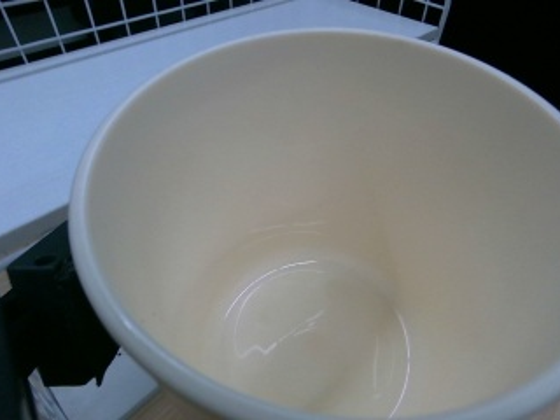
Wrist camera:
distance from camera to pixel 359,270: 14.2 cm
pixel 207,37 ↔ pixel 307,240 distance: 22.4 cm
pixel 307,240 z distance from camera: 14.4 cm
estimated depth of pixel 104,97: 23.1 cm
pixel 23,79 to pixel 104,97 dist: 6.1 cm
